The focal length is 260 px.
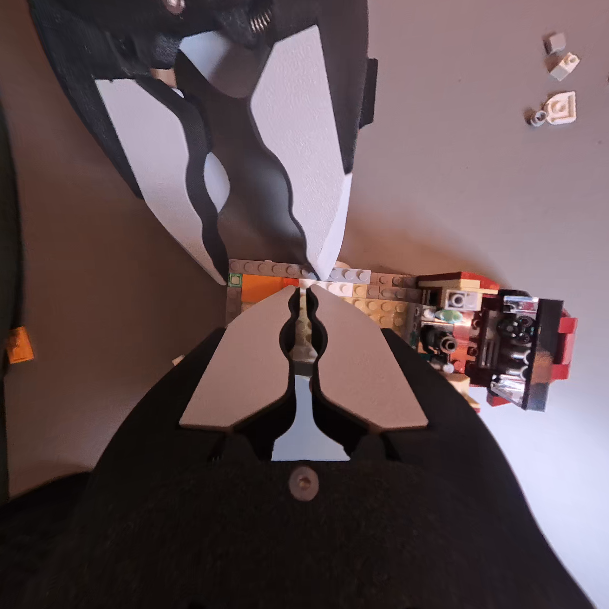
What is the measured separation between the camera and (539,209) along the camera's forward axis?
159 millimetres

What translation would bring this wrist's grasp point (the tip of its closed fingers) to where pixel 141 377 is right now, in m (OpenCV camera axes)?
(-0.116, 0.060, 0.038)

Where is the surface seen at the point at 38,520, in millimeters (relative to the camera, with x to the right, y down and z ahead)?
(-180, 147, 173)

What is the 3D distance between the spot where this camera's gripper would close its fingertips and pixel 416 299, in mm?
67

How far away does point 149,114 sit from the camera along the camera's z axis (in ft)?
0.30

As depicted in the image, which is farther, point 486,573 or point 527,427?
point 527,427

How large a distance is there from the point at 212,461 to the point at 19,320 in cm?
22.4

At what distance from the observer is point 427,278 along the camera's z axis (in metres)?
0.14

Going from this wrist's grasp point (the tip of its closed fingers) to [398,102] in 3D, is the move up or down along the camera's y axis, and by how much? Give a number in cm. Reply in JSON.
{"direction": "up", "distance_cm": 11.7}

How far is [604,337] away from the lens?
162 mm

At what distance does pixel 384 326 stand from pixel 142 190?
13.8 centimetres

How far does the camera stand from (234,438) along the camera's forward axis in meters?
0.06

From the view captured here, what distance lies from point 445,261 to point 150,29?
0.564ft

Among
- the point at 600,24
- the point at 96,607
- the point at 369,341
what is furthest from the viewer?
the point at 600,24

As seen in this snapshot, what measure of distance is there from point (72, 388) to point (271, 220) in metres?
0.19

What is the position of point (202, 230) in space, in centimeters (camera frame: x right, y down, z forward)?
(-4.7, -3.4, 11.8)

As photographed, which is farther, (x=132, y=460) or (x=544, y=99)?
(x=544, y=99)

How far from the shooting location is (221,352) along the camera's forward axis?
3.35 inches

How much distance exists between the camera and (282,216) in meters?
0.17

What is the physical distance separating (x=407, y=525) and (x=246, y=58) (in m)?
0.15

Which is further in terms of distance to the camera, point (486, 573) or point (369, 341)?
point (369, 341)

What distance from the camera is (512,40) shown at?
0.499 ft

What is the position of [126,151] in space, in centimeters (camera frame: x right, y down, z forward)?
(-7.0, -6.0, 10.0)

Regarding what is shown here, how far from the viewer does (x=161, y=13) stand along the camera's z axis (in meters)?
0.07

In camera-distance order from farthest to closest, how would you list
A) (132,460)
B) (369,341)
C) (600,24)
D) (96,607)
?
(600,24)
(369,341)
(132,460)
(96,607)

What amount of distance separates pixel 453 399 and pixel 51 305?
0.25m

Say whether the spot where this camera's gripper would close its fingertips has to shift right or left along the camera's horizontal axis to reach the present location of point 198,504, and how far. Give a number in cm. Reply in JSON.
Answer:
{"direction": "left", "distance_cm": 1.9}
